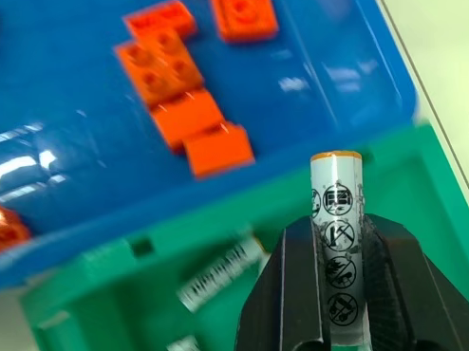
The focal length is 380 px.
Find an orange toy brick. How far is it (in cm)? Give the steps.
Position in the image: (244, 13)
Endpoints: (214, 16), (271, 2)
Size in pixels = sqrt((271 - 214)^2 + (16 - 2)^2) = 59 px
Actual size: about 3.5 cm
Depth = focal length * actual size / size in pixels = 380 * 3.5 / 59 = 22.5 cm
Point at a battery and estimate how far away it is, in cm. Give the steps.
Position in the image: (246, 252)
Endpoints: (182, 303), (260, 241)
Size in pixels = sqrt((260 - 182)^2 + (303 - 241)^2) = 100 px
Actual size: about 4.8 cm
Depth = focal length * actual size / size in pixels = 380 * 4.8 / 100 = 18.2 cm
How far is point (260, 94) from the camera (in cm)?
21.0
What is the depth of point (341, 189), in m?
0.092
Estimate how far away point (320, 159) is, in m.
0.094
